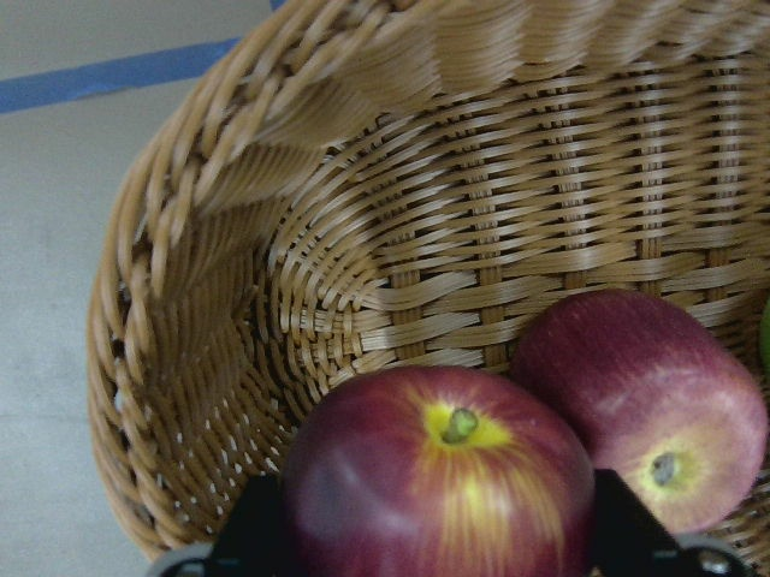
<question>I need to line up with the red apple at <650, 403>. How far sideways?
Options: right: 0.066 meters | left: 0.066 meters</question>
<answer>right: 0.066 meters</answer>
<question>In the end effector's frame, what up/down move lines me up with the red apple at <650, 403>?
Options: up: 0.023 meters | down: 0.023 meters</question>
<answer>up: 0.023 meters</answer>
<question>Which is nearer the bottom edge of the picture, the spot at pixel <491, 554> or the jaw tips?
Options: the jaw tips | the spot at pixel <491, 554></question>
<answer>the spot at pixel <491, 554></answer>
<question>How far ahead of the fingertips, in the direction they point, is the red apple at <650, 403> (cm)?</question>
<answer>0.7 centimeters</answer>
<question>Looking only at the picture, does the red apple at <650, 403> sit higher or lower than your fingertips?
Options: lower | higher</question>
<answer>higher</answer>
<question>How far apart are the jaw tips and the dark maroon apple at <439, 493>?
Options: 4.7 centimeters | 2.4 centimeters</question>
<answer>4.7 centimeters</answer>
